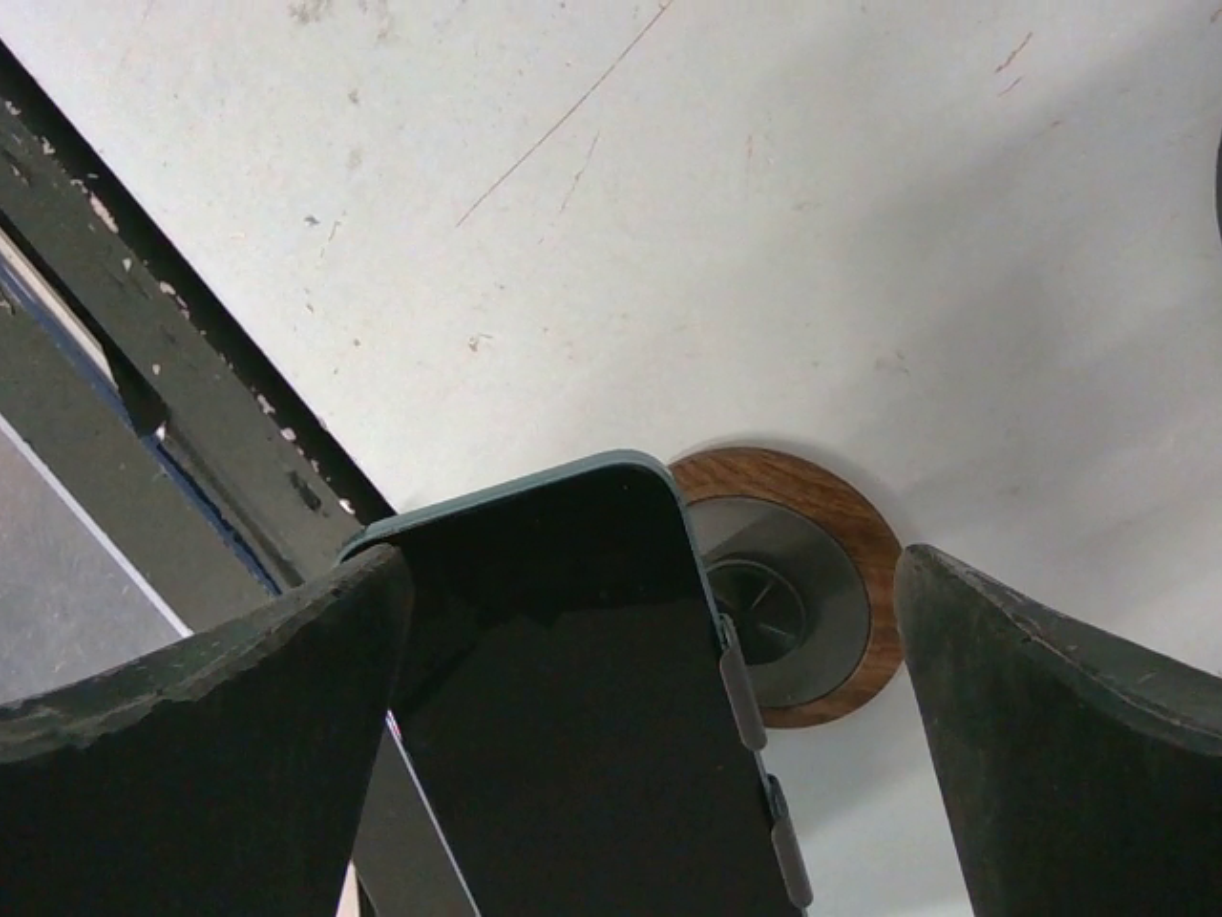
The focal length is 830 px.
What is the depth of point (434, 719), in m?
0.167
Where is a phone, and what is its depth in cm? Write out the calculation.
Position in the image: (575, 711)
Opposite edges: (414, 771), (743, 671)
Span in pixels = √((743 - 414)² + (771 - 671)²) = 344 px
Physical span ≈ 7.2 cm
Depth = focal length · physical span / span in pixels = 830 · 7.2 / 344 = 17.4 cm
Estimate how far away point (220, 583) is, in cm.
33.3
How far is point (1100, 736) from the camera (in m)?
0.079
